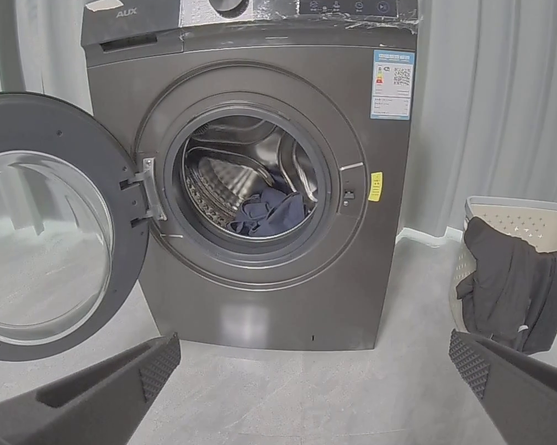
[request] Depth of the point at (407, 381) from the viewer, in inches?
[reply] 25.0 in
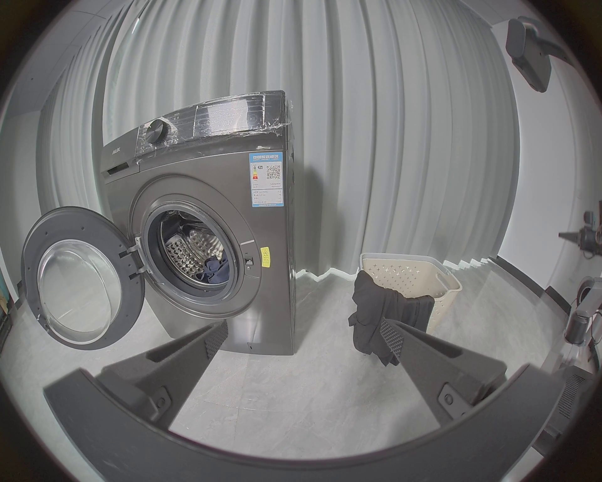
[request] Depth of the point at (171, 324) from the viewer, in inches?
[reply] 20.8 in
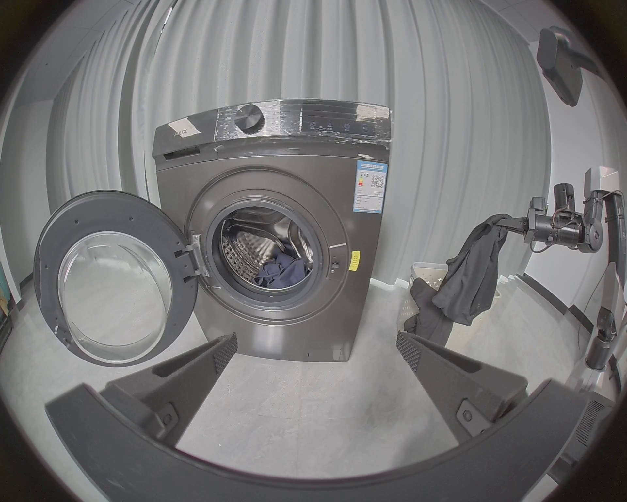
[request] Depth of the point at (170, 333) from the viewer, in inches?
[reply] 14.7 in
